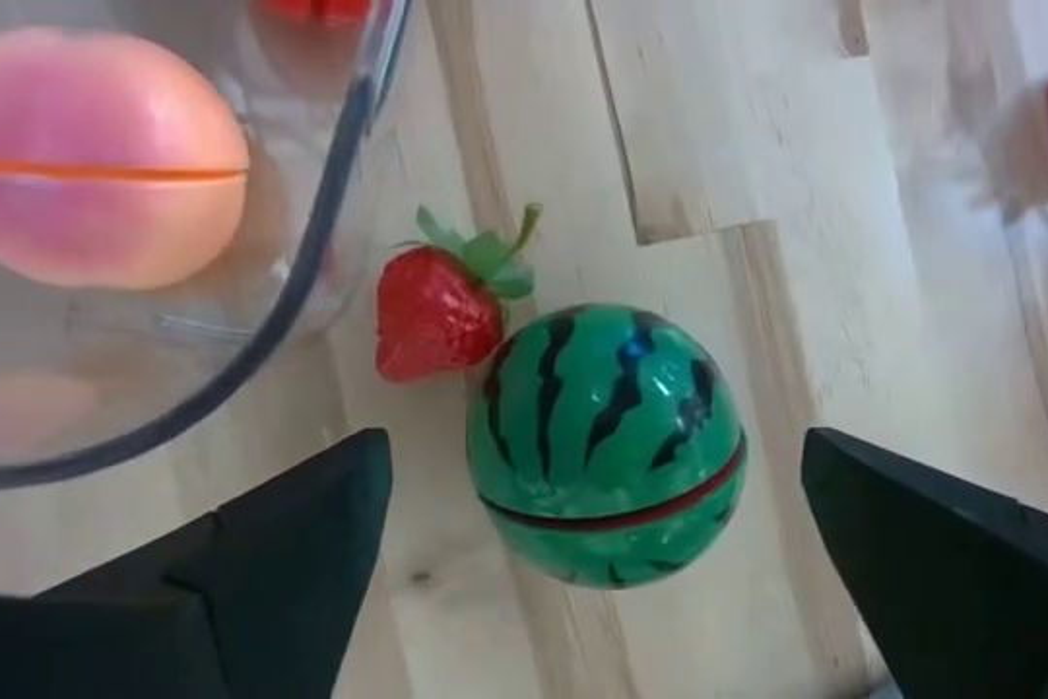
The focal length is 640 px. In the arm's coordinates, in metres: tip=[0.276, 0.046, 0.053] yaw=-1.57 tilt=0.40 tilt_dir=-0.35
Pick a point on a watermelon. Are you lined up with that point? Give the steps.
Watermelon: at (604, 441)
Where the gripper would land: (604, 446)
Error right in the image ≈ 0.000 m
Error up in the image ≈ 0.001 m
Image right, in the arm's axes = (cos(yaw), sin(yaw)) = (cos(-1.57), sin(-1.57)) = (0.001, -1.000)
Image up, in the arm's axes = (-sin(yaw), cos(yaw)) = (1.000, 0.001)
Move = error right × image right + error up × image up = 0.000 × (0.001, -1.000) + 0.001 × (1.000, 0.001) = (0.001, 0.000) m
Target = tip + move = (0.276, 0.046) + (0.001, 0.000) = (0.277, 0.046) m
Distance to move = √(0.001² + 0.000²) = 0.001 m
Lined up (within 0.02 m)? 0.001 < 0.02, so yes
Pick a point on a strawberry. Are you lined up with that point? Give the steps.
Strawberry: at (431, 309)
Where the gripper would land: (604, 446)
Error right in the image ≈ -0.033 m
Error up in the image ≈ 0.028 m
Image right, in the arm's axes = (cos(yaw), sin(yaw)) = (cos(-1.57), sin(-1.57)) = (0.001, -1.000)
Image up, in the arm's axes = (-sin(yaw), cos(yaw)) = (1.000, 0.001)
Move = error right × image right + error up × image up = -0.033 × (0.001, -1.000) + 0.028 × (1.000, 0.001) = (0.028, 0.033) m
Target = tip + move = (0.276, 0.046) + (0.028, 0.033) = (0.304, 0.079) m
Distance to move = √(0.028² + 0.033²) = 0.043 m
Lined up (within 0.02 m)? 0.043 ≥ 0.02, so no
